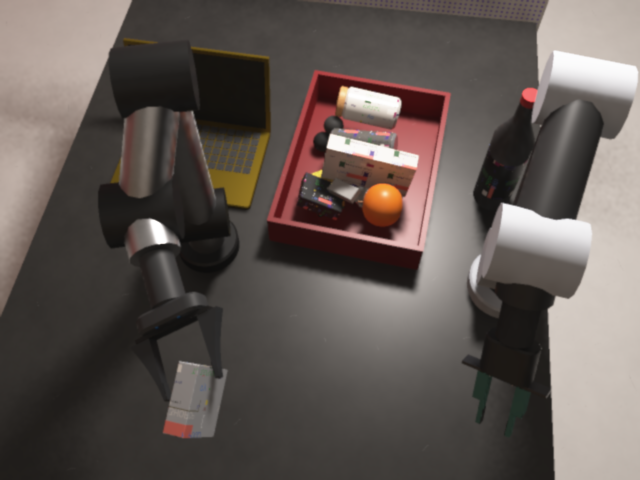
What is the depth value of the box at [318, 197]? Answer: 128 centimeters
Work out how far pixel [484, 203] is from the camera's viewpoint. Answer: 133 centimeters
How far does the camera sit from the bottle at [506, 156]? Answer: 119 centimeters
